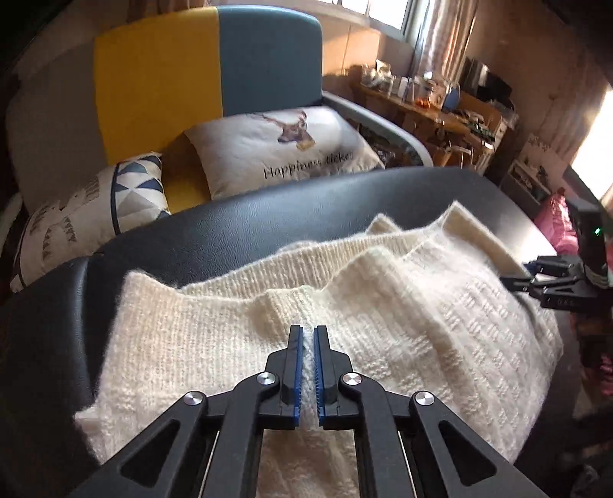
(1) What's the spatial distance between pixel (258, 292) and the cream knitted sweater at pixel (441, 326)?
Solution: Looks like 12.7 cm.
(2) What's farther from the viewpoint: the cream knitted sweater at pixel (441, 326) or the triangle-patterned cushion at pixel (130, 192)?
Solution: The triangle-patterned cushion.
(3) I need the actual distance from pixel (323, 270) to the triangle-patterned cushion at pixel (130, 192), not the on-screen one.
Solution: They're about 47.1 cm apart.
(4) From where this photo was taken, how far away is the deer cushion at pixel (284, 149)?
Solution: It's 53.7 cm away.
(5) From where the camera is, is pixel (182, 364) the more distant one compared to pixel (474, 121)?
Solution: no
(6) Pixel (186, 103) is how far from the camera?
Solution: Approximately 49.1 cm.
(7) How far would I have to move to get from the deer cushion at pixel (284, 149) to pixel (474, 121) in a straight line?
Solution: Roughly 151.0 cm in a straight line.
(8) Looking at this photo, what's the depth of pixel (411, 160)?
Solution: 54.9 cm or so.
